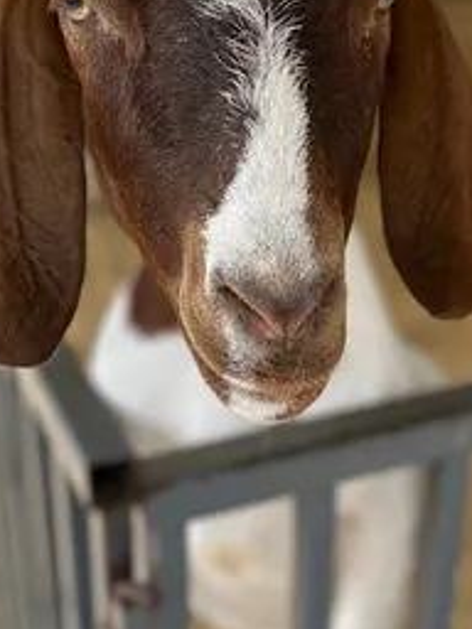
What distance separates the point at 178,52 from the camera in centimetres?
59

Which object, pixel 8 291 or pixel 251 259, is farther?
pixel 8 291

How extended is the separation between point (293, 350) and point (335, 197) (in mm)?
81

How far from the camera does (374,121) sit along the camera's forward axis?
672 mm

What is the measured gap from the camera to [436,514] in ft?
3.37

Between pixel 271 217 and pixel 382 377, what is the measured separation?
0.71 m

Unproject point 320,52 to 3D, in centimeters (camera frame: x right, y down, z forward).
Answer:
(4, -13, 60)

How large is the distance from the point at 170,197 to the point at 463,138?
225 mm

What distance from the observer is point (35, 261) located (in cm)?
69

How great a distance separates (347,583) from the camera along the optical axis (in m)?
1.39

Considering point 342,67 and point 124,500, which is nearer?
point 342,67

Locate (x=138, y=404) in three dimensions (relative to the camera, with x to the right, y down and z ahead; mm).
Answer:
(-102, 95, 1313)

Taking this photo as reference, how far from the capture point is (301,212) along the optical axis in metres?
0.56

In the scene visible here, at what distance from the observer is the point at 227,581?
1.37 m

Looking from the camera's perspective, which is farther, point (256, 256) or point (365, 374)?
point (365, 374)

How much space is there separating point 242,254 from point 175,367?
73cm

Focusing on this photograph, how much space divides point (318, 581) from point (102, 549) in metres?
0.19

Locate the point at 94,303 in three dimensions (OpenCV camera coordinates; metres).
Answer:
(-0.35, -0.03, 3.07)

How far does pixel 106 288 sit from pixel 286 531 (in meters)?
1.91

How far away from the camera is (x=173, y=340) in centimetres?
126

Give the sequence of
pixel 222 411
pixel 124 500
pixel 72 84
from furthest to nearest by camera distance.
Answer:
pixel 222 411 > pixel 124 500 > pixel 72 84

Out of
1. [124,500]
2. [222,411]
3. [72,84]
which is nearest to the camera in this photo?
[72,84]

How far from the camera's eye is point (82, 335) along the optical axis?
2.78 metres
